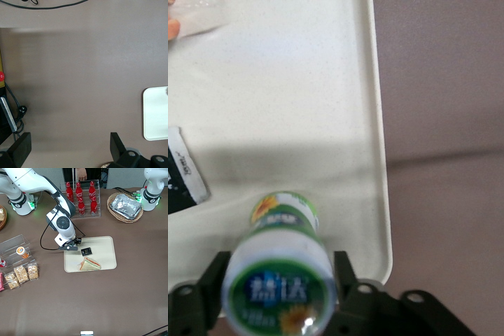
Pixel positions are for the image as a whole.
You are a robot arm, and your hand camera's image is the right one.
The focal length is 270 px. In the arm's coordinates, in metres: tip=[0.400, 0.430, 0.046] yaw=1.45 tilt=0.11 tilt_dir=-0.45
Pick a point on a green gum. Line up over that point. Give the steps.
Green gum: pixel (282, 280)
Going straight down, the gripper lands at: (284, 260)
Gap right in the picture ≈ 0.004 m
Gap up in the picture ≈ 0.012 m (as if seen from straight overhead; perspective puts the point's pixel below the landing spot)
Picture right, in the arm's axes = (cos(yaw), sin(yaw)) = (cos(1.45), sin(1.45)) = (0.121, 0.993)
Picture up, in the arm's axes = (-sin(yaw), cos(yaw)) = (-0.993, 0.121)
Move = gap right * picture right + gap up * picture up = 0.004 * (0.121, 0.993) + 0.012 * (-0.993, 0.121) = (-0.011, 0.005) m
Target = tip + move = (0.400, 0.430) + (-0.011, 0.005) = (0.389, 0.435) m
Length of the move = sqrt((-0.011)^2 + 0.005^2) = 0.012 m
Already lined up (within 0.02 m)? 0.012 < 0.02, so yes
